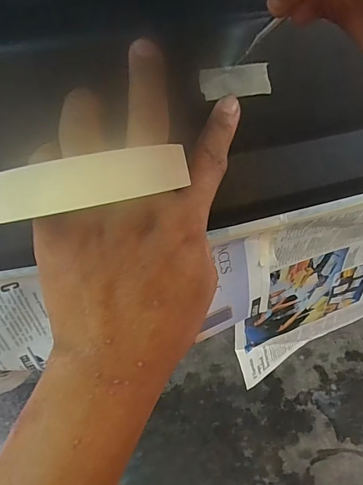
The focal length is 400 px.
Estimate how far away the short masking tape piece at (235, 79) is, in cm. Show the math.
Edges: (199, 86), (269, 78)
Physical size ≈ 4.3 cm
Size in the image = √((269 − 199)² + (86 − 78)²) = 70 px
Distance from the camera = focal length × physical size / size in the image = 400 × 4.3 / 70 = 24.6 cm
